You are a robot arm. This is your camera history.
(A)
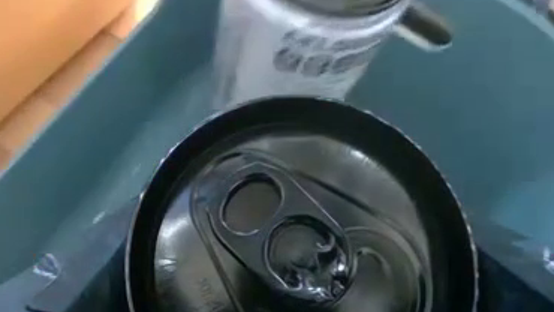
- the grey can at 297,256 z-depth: 0.080 m
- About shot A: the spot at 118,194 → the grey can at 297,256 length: 0.189 m
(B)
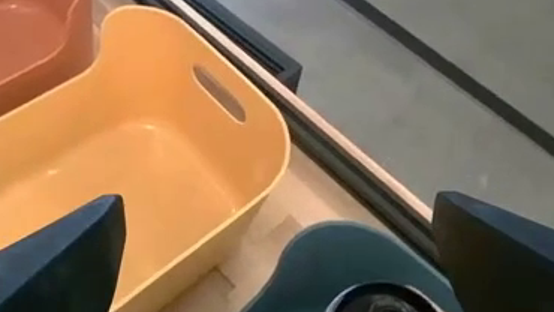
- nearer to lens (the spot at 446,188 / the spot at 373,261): the spot at 373,261
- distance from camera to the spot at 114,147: 0.411 m
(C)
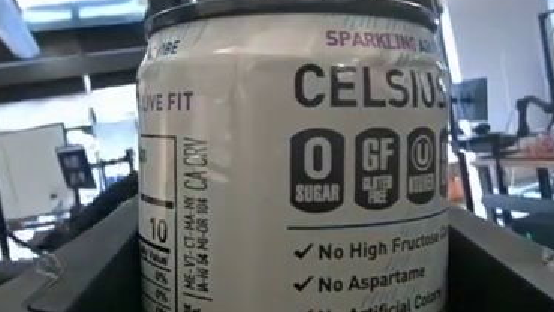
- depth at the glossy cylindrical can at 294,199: 0.066 m
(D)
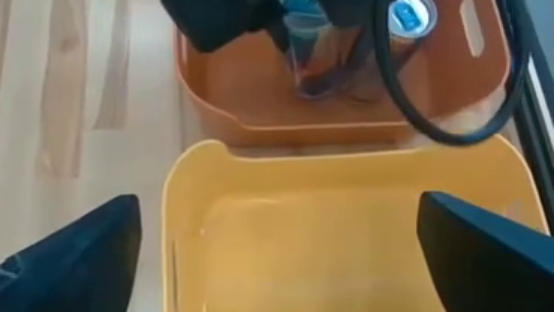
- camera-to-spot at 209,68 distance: 0.503 m
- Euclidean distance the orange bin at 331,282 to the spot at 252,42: 0.259 m
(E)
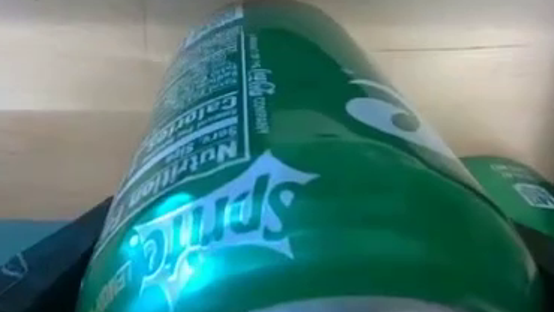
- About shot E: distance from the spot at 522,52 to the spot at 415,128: 0.104 m
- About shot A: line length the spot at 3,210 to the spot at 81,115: 0.048 m
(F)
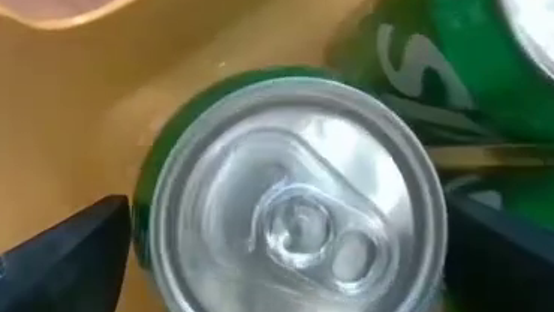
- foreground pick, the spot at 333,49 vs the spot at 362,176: the spot at 362,176
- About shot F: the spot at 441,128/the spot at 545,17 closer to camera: the spot at 545,17
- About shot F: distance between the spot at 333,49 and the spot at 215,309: 0.133 m
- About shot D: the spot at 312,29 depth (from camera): 0.376 m
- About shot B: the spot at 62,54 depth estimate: 0.371 m
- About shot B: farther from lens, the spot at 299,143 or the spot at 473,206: the spot at 299,143
